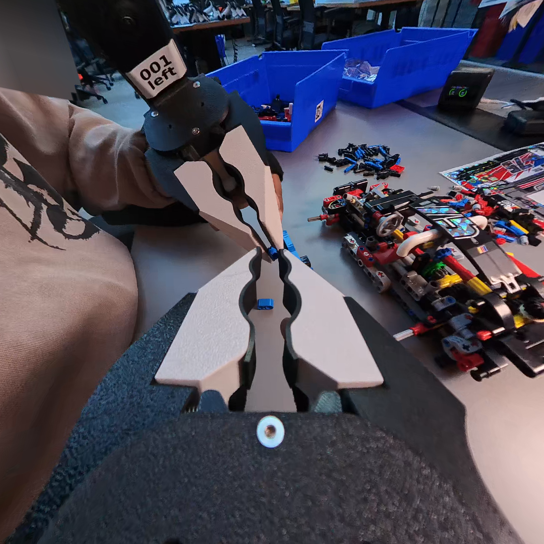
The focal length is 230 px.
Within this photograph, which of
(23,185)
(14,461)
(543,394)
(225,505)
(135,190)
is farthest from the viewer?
(135,190)

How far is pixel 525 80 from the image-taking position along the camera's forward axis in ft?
7.738

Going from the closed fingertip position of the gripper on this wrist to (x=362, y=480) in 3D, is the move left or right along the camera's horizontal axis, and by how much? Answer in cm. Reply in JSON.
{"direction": "right", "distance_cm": 1.7}

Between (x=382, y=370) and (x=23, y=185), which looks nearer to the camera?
(x=382, y=370)

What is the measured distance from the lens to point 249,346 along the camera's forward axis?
0.073 metres

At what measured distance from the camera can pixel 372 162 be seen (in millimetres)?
366

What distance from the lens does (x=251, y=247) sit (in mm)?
160

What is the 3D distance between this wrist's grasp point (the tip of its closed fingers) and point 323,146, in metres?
0.370

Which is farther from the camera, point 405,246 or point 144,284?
point 144,284

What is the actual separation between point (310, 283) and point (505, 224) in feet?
0.953

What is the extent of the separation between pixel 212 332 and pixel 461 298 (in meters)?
0.203

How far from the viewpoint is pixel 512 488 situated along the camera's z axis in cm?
12.8

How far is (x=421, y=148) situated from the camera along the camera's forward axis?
15.54 inches

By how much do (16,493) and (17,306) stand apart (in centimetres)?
10.5

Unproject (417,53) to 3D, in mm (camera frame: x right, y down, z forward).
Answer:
(309, -463, 484)

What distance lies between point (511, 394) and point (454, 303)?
67 millimetres

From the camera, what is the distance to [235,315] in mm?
84

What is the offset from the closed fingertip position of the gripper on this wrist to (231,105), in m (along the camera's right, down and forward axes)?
(-0.031, -0.114, 0.024)

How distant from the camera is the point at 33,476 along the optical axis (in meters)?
0.133

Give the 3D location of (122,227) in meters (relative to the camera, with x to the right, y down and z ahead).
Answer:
(-0.211, -0.064, 0.323)

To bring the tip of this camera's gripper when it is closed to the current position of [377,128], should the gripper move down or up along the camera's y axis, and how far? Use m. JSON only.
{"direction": "up", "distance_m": 0.279}

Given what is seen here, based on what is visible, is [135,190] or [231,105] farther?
[135,190]

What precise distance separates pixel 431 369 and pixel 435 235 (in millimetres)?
101

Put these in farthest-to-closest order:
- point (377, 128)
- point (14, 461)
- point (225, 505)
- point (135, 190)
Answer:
1. point (377, 128)
2. point (135, 190)
3. point (14, 461)
4. point (225, 505)

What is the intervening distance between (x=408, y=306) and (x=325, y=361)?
16.0 cm

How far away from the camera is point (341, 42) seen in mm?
584

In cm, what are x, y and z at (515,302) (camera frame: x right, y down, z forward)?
(15.6, 1.9, 14.6)
